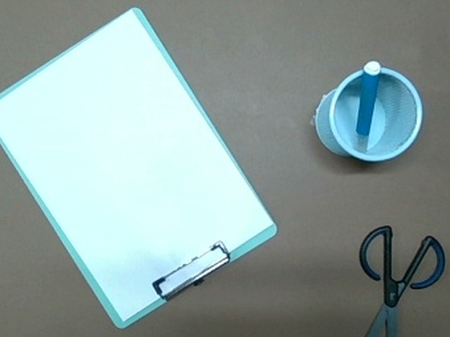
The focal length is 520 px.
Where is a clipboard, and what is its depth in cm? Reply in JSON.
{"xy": [106, 134], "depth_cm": 59.6}
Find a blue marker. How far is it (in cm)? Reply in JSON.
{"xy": [372, 68], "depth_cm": 47.2}
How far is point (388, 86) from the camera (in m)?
0.52
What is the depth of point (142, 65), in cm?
59.2
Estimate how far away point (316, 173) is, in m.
0.59
